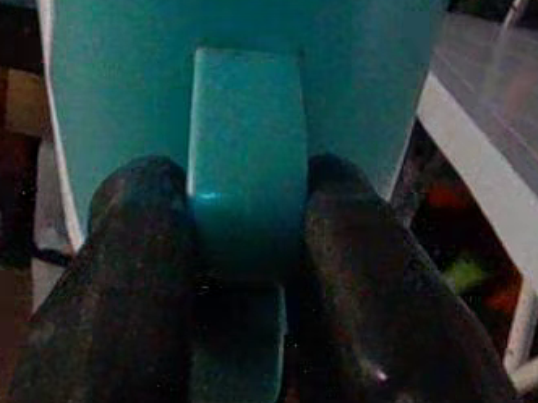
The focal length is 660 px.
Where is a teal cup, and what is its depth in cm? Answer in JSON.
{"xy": [240, 13], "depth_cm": 9.0}
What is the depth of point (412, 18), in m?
0.104
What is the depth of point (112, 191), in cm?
8.4
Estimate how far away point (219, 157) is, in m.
0.080
